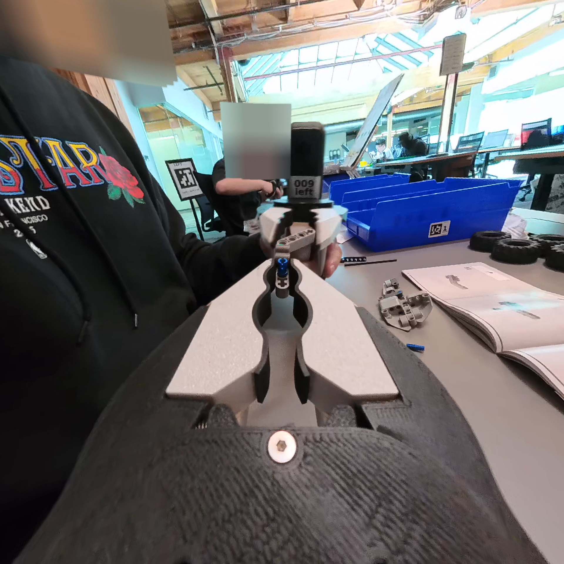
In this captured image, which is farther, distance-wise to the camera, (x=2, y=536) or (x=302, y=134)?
(x=302, y=134)

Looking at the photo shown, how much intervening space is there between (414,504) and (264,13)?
5815mm

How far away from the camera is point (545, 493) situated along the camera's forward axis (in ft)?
0.429

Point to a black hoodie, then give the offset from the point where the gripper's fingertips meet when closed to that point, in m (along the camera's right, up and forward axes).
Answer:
[76,274], offset (-0.170, -0.008, 0.044)

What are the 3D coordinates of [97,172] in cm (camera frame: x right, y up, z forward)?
(-19.0, 11.3, 24.3)

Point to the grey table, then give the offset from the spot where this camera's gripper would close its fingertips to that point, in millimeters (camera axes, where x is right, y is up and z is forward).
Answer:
(497, 423), offset (151, -114, 13)

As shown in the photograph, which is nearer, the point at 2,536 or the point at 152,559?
the point at 152,559

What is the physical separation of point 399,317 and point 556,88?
7.152m

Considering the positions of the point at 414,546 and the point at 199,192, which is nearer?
the point at 414,546

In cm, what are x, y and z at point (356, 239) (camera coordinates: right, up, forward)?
(18.8, 10.8, 59.6)

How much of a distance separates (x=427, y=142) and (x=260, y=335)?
504.7 centimetres

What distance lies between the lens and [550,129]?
3100 millimetres

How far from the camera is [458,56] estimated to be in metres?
2.579

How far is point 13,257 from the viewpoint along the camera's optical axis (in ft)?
0.520

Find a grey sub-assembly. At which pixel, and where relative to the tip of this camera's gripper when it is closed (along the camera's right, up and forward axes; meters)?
(402, 308), offset (0.145, -0.046, 0.131)

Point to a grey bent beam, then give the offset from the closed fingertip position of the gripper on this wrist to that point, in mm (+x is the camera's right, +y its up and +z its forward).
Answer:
(295, 238), offset (9, 13, -1)

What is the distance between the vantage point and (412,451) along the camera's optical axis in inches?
1.93

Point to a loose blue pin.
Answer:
[415, 347]

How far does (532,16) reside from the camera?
4.178 m

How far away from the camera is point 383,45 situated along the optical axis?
4.670 metres

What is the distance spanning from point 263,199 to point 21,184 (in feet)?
4.340

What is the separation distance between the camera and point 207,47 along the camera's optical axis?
3.920m
